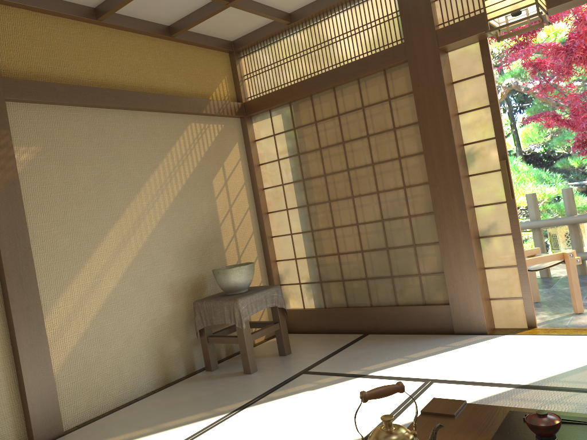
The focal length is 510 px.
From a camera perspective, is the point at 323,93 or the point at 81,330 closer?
the point at 81,330

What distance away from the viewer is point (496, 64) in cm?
932

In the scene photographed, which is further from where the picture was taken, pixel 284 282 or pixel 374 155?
pixel 284 282

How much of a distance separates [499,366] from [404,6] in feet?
9.08

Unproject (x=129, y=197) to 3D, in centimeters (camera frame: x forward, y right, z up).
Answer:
(403, -130, 18)

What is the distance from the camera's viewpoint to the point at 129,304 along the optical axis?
3900mm

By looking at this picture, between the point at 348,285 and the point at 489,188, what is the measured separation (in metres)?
1.53

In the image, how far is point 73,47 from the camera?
150 inches

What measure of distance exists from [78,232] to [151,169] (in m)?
0.84

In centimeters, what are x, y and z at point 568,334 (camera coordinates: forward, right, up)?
(354, 191, -80)

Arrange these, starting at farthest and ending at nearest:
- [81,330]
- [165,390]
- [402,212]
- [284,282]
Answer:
[284,282], [402,212], [165,390], [81,330]

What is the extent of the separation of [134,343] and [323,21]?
10.4 ft

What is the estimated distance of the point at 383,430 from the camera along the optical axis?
4.59 ft

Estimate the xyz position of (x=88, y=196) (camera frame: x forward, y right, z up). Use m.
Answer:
(3.75, -1.51, 0.18)

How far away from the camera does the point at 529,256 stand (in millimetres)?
5015

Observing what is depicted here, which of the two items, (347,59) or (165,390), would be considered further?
(347,59)

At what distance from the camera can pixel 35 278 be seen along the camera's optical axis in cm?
330

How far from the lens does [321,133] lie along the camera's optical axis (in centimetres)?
472

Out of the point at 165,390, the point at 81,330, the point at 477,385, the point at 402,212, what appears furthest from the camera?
the point at 402,212

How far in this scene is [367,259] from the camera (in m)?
4.57

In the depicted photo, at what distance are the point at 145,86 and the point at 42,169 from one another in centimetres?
120

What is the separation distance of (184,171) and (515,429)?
351 cm

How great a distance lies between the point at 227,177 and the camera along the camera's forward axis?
4.92 metres
